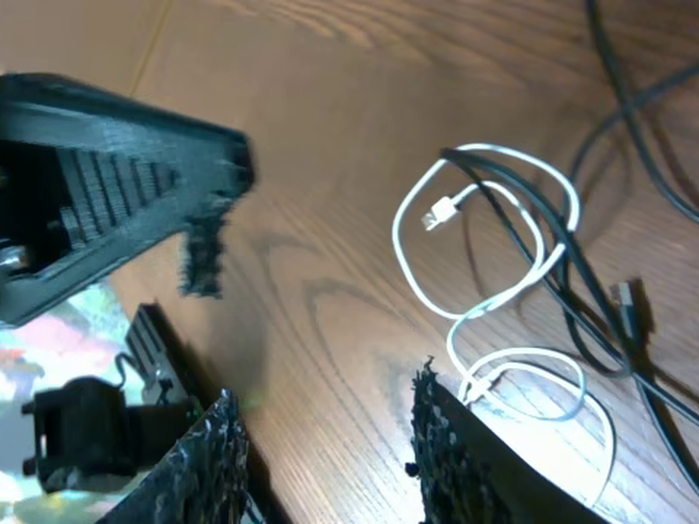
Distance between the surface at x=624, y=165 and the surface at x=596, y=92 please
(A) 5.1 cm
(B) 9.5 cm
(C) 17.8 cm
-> A
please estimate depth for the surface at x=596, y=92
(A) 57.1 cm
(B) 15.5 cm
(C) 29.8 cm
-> C
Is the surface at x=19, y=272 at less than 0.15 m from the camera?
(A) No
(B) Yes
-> B
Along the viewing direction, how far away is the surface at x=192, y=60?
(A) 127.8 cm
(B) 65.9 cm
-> B
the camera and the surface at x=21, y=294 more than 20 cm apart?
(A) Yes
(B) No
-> B
